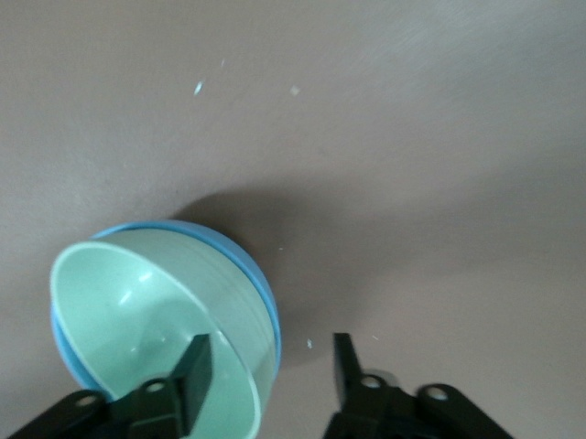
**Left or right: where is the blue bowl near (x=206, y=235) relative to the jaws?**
Left.

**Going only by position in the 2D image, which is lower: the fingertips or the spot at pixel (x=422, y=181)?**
The fingertips.

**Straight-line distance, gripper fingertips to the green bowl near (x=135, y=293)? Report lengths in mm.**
~108 millimeters.

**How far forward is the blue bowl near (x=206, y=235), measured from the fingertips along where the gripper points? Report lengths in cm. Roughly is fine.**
~3 centimeters.

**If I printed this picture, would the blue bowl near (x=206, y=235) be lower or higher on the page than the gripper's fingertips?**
Higher.

